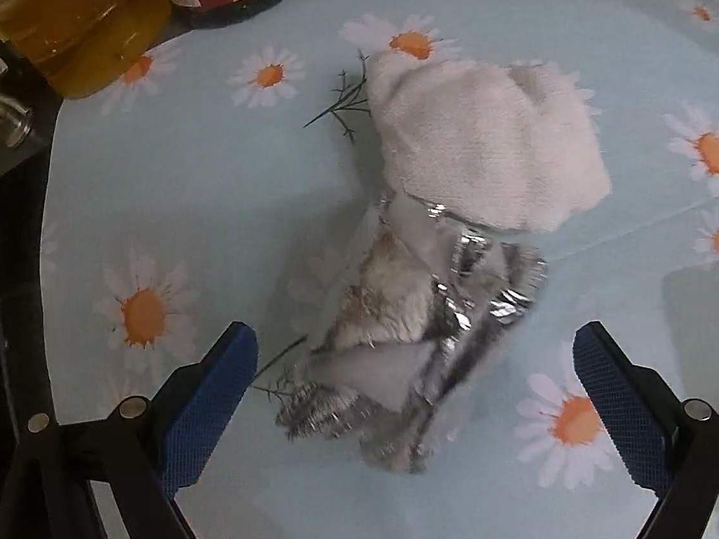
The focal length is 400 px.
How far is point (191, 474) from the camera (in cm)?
6.3
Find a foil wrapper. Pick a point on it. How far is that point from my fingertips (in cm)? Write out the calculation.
Where the fingertips would meet: at (417, 320), depth ≈ 13.1 cm
Foil wrapper: at (428, 302), depth ≈ 9.1 cm
Forward = object depth - fingertip depth = 9.1 - 13.1 = -4.0 cm
Right of the fingertips ≈ 0.3 cm
Down from the fingertips ≈ -1.5 cm
Straight-line distance = √(forward² + right² + down²) = √((-4.0)² + 0.3² + (-1.5)²) = 4.3 cm
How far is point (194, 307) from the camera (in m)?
0.148
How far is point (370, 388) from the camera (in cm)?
9.2
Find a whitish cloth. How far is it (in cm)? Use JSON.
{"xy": [496, 143], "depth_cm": 12.7}
